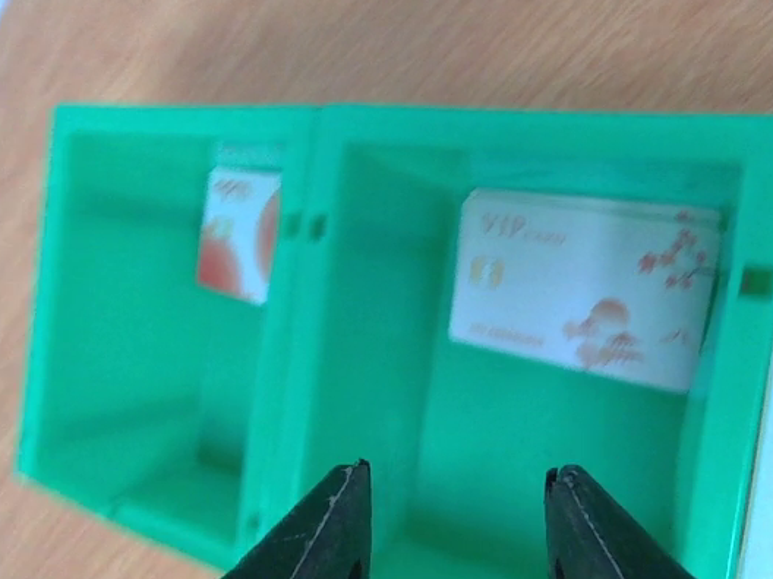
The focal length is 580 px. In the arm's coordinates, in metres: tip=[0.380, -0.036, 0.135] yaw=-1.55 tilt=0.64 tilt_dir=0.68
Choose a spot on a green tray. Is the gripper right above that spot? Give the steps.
Green tray: pixel (189, 408)
Going straight down, the gripper lands at: (594, 401)
Error right in the image ~ -0.185 m
Error up in the image ~ -0.015 m
Image right, in the arm's axes = (cos(yaw), sin(yaw)) = (cos(-1.55), sin(-1.55)) = (0.021, -1.000)
Image up, in the arm's axes = (-sin(yaw), cos(yaw)) = (1.000, 0.021)
Move = error right * image right + error up * image up = -0.185 * (0.021, -1.000) + (-0.015) * (1.000, 0.021) = (-0.019, 0.185) m
Target = tip + move = (0.380, -0.036) + (-0.019, 0.185) = (0.361, 0.149) m
Length of the move = sqrt((-0.019)**2 + 0.185**2) = 0.186 m
Lined up (within 0.02 m)? 0.186 >= 0.02, so no
